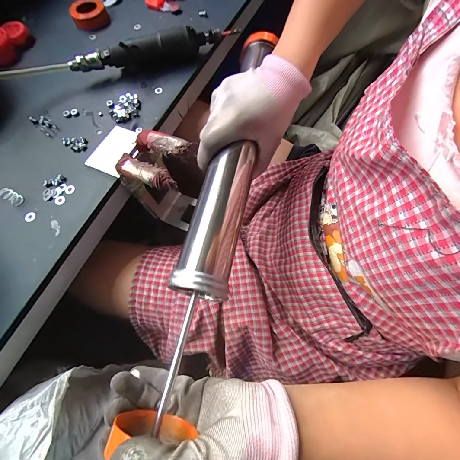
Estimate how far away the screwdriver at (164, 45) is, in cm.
39.4
